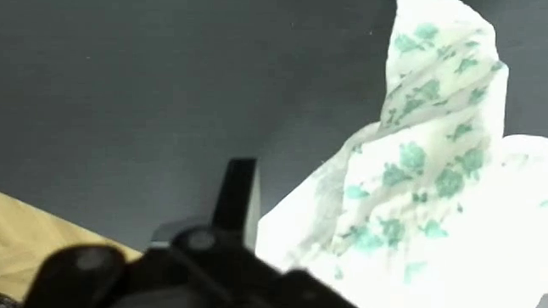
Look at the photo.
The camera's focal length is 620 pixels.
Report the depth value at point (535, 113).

Around 411 mm.

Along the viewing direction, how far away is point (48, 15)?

Roughly 480 mm.

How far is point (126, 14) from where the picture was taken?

Close to 460 mm.

